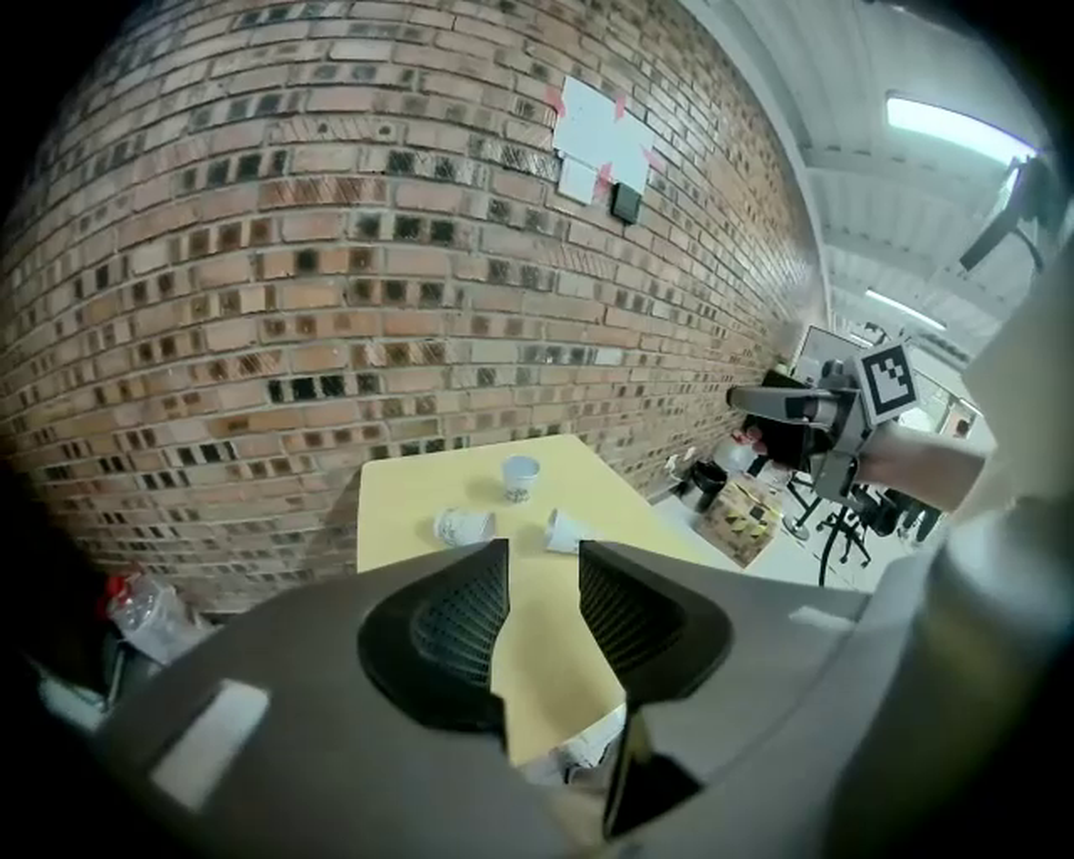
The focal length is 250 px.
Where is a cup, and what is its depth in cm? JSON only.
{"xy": [521, 484], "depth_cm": 47.2}
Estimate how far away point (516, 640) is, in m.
0.280
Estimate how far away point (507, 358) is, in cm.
59.3
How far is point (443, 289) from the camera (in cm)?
44.9
